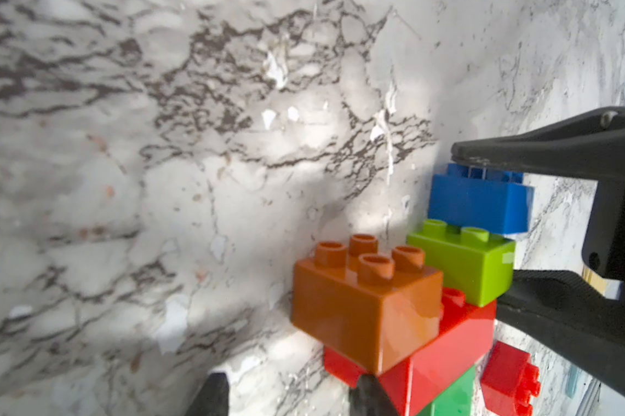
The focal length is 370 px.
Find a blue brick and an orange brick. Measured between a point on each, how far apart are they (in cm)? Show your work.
Blue brick: pixel (477, 198), depth ≈ 14.3 cm
Orange brick: pixel (367, 299), depth ≈ 9.0 cm
Offset across the image ≈ 5.8 cm
Depth offset = 14.3 − 9.0 = 5.3 cm
Total distance = √(offset across the image² + depth offset²) = √(5.8² + 5.3²) = 7.9 cm
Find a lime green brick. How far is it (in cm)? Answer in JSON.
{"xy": [474, 255], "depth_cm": 12.9}
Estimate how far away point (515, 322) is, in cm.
15.7
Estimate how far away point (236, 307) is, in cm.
10.2
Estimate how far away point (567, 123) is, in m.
0.146
